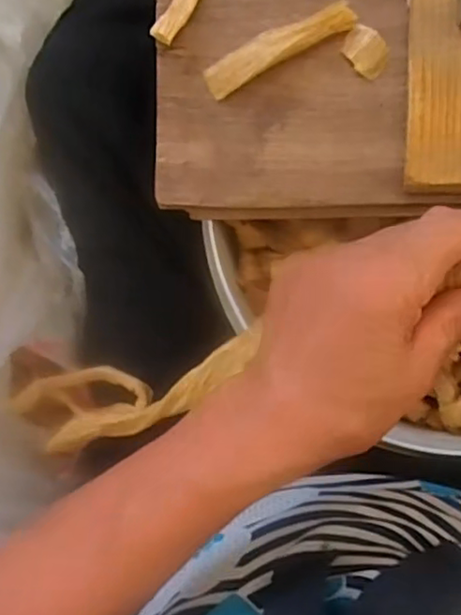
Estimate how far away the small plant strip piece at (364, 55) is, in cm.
34.9
